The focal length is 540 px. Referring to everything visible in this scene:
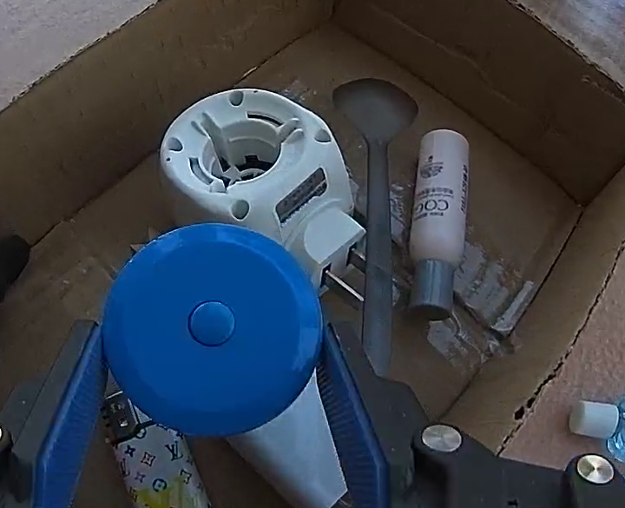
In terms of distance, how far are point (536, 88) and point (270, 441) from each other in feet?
0.551

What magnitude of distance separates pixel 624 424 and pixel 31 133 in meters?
0.247

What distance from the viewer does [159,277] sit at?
114 millimetres

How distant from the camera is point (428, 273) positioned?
0.180 metres

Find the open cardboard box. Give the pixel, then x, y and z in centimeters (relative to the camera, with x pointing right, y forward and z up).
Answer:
(588, 158), at (11.7, 20.1, 3.6)

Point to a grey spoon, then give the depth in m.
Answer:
[378,201], 0.183 m

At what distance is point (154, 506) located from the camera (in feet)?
0.482

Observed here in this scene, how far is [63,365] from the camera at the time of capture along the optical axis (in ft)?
0.308

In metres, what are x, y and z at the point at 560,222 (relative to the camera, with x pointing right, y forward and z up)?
(0.109, 0.216, 0.011)

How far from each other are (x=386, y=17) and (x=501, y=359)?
158 mm

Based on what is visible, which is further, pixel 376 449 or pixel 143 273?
pixel 143 273

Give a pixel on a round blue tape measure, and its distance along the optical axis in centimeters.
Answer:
[213, 327], 11.2 centimeters

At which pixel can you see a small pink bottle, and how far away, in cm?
(437,201), 18.7 cm

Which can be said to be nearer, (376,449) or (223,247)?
(376,449)

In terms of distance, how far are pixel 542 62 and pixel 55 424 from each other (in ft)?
0.670

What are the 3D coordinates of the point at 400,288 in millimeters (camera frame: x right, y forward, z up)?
(33, 198, -13)

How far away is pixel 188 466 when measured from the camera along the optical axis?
15.4 cm

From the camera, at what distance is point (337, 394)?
0.105 metres

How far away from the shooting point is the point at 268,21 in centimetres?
22.0

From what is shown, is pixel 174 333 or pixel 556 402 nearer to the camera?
pixel 174 333

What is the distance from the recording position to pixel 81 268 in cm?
18.9
